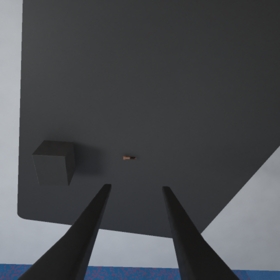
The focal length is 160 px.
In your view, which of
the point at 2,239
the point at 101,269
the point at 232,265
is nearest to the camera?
the point at 2,239

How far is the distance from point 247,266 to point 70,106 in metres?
0.631

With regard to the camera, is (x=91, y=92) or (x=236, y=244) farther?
(x=236, y=244)

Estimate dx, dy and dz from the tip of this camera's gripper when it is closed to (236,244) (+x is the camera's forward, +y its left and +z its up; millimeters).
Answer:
(262, -240, -218)

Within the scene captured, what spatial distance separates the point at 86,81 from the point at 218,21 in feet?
0.494

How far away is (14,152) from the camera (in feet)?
0.722

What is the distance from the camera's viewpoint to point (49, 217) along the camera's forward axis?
28.7 cm

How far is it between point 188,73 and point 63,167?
184mm

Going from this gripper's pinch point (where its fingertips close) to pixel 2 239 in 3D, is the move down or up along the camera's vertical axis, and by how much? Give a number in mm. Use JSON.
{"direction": "down", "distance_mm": 149}

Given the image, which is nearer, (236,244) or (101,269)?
(236,244)

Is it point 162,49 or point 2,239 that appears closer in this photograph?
point 162,49

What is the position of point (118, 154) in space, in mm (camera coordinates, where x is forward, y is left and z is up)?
(233, 31, -20)

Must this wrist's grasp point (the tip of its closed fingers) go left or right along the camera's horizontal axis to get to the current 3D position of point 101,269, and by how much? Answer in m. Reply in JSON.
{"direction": "left", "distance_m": 0.124}

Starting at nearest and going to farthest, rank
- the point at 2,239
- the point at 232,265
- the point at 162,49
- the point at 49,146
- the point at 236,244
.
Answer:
the point at 162,49 → the point at 49,146 → the point at 2,239 → the point at 236,244 → the point at 232,265

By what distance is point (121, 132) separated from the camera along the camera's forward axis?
0.216 m

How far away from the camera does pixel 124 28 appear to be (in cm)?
16.0

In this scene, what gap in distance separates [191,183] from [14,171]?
0.274m

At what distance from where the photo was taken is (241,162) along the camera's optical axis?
0.858 feet

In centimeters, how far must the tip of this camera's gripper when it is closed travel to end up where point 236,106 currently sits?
17.1

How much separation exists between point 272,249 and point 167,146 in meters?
0.463

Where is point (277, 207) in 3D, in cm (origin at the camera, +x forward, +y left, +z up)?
(33.6, -28.6, -14.0)

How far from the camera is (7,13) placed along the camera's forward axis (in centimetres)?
14.9

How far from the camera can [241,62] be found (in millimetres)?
185

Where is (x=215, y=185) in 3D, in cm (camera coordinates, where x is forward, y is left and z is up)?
(28.3, -13.2, -7.9)

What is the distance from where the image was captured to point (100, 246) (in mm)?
352

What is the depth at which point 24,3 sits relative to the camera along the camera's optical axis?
144 millimetres
